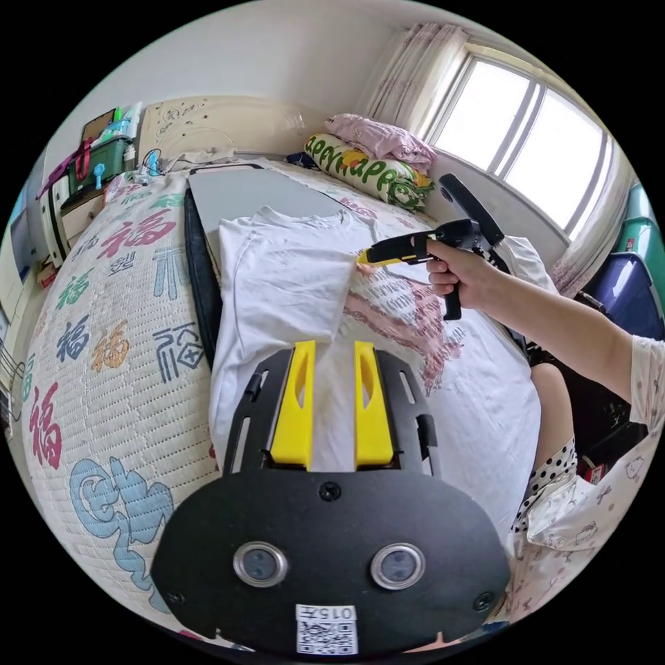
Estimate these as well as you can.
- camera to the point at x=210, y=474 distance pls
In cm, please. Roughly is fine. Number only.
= 18
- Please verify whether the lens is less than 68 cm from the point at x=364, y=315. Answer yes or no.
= yes
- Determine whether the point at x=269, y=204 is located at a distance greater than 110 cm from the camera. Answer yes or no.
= no
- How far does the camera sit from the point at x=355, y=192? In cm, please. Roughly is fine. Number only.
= 137
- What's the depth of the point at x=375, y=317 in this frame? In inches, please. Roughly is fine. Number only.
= 15
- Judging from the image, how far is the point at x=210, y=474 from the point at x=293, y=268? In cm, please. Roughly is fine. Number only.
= 41
